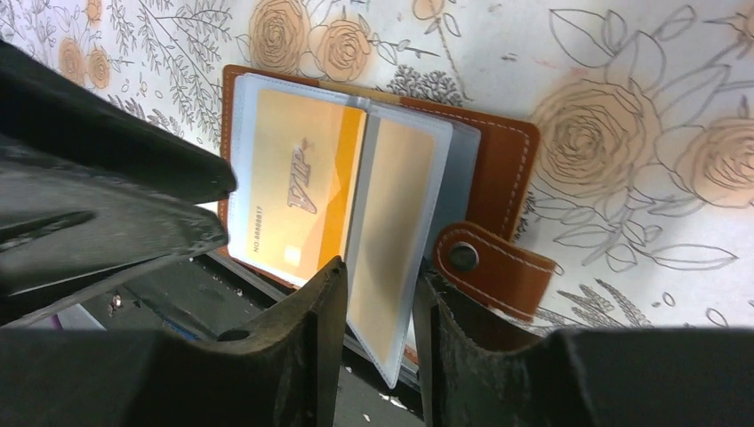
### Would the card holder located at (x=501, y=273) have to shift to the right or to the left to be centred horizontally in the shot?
Left.

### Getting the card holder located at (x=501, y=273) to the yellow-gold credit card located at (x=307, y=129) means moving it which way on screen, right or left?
Left.

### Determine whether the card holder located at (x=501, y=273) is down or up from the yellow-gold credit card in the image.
Down.

